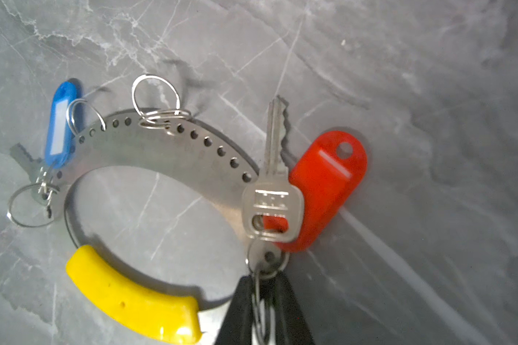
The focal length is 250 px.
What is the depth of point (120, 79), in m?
0.138
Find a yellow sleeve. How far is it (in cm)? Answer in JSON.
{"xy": [133, 297], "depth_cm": 11.6}
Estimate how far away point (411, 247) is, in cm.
8.8
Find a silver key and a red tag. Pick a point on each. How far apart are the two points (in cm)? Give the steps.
Silver key: pixel (273, 179), depth: about 10.0 cm
Red tag: pixel (323, 186), depth: about 9.4 cm
Gap across the image: about 1.9 cm
Depth gap = 10.0 - 9.4 = 0.6 cm
Distance = sqrt(gap across the image^2 + depth gap^2) = sqrt(1.9^2 + 0.6^2) = 2.0 cm
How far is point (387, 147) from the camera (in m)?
0.093
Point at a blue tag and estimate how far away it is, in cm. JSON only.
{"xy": [61, 126], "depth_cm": 14.2}
